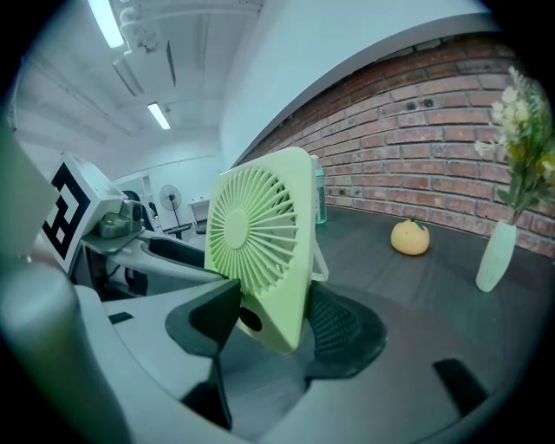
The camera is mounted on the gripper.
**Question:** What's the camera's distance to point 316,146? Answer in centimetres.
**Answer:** about 77 centimeters

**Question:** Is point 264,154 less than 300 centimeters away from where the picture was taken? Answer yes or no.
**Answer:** yes

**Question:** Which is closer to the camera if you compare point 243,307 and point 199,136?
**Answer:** point 243,307

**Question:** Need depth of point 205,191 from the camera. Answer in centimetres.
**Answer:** about 379 centimeters

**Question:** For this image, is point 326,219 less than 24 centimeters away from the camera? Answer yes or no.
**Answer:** no

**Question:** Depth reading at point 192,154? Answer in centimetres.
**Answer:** about 338 centimeters

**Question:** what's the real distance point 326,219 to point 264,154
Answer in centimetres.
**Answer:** about 123 centimeters

